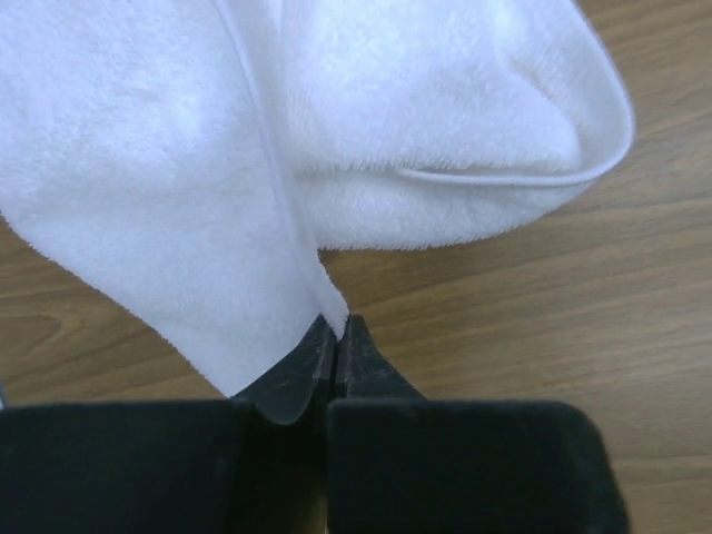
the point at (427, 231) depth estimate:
16 cm.
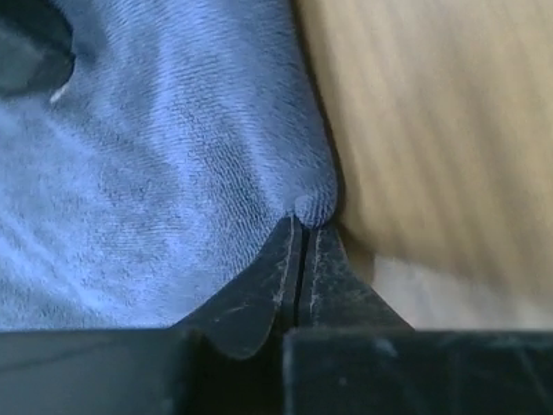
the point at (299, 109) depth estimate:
14 cm.
